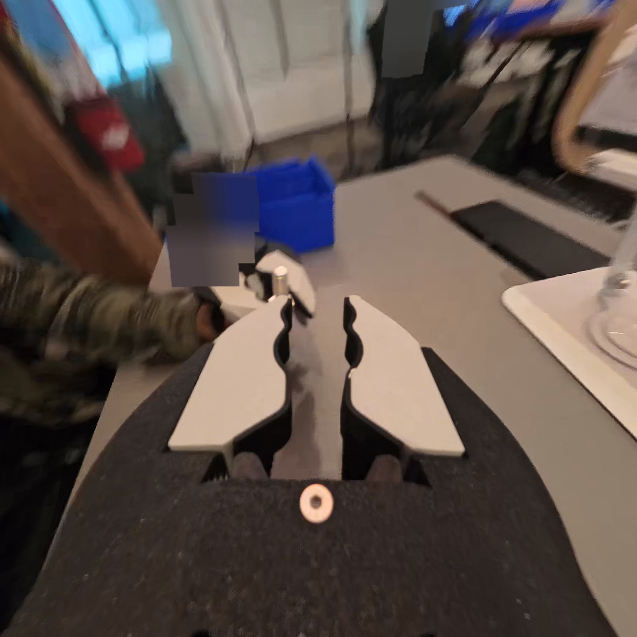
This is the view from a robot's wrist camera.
Query: What's the 3D distance the black mat at column 527, row 234 to the spot at pixel column 17, row 543? (in mm) Digits only.
Result: 744
Query: So how far away from us is the spot at pixel column 17, row 543 in this picture? (in mm) Digits only.
Result: 265
Query: If I drew a straight line from the bolt at column 281, row 277 to the blue bin at column 296, row 206, how long would it be? (in mm) Digits only.
Result: 302
